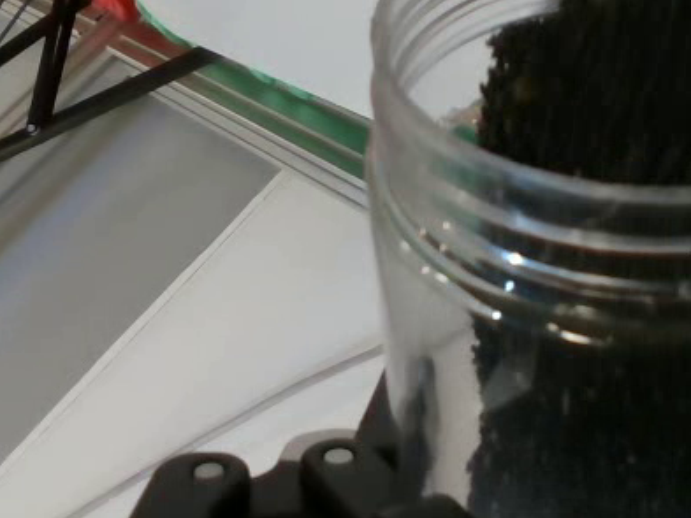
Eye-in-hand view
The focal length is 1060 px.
I'd like the distance from the camera to the point at (155,50). Measure in m.
1.086 meters
is the point at (90,459) closer than 1.3 meters to the camera
Reply YES or NO.
YES
What is the distance between the camera and the point at (46,295) in m?
1.028 meters
In the actual world, the point at (7,402) is how far from the point at (356,357) in m?
0.344 meters
How far away from the viewer does the point at (319,383) sit in m?
0.815 meters
The point at (356,357) is how far from the camera in m?
0.813 meters
Let me know the depth of the point at (171,427). Measure in m.
0.854 meters
How far back from the lens is the point at (7,402) in m?
0.959 meters
